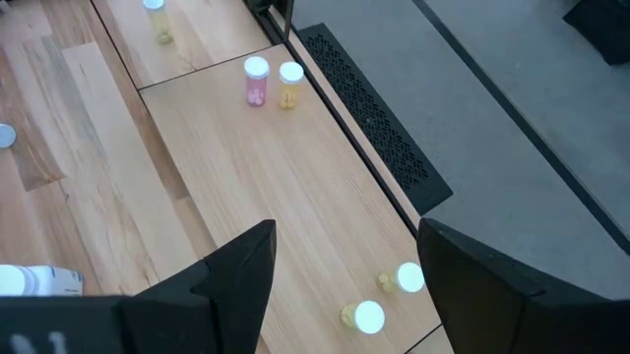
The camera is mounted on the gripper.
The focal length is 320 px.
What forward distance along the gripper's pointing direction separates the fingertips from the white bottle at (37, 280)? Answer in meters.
0.13 m forward.
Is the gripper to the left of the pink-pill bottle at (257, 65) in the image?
no
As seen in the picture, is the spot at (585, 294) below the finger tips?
Yes.
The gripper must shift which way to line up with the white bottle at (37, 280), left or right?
left
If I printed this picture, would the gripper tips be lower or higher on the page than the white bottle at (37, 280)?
The gripper tips are higher in the picture.
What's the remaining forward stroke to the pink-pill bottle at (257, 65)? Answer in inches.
Roughly 11 in ahead of the tips.
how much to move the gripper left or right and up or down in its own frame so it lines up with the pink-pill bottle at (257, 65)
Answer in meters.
Move 0.08 m left and 0.05 m up.
